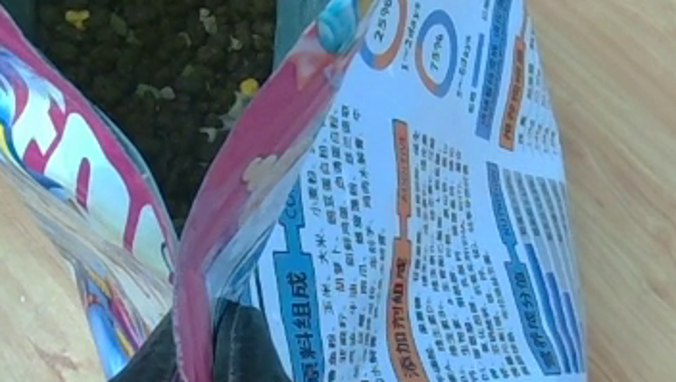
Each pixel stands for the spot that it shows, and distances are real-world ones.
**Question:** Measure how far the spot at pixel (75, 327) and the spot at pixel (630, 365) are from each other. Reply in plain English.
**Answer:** The vector from the spot at pixel (75, 327) to the spot at pixel (630, 365) has a length of 25.9 cm.

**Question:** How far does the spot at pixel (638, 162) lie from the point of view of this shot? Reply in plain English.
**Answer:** The camera sees the spot at pixel (638, 162) at a depth of 41.4 cm.

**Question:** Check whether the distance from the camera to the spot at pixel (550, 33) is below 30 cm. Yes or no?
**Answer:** no

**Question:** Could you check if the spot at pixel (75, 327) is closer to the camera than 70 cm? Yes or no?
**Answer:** yes

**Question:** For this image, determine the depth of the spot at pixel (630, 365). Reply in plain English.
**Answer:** In camera coordinates, the spot at pixel (630, 365) has a depth of 39.1 cm.

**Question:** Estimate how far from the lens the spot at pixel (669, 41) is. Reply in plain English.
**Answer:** From the lens, the spot at pixel (669, 41) is about 42.9 cm away.

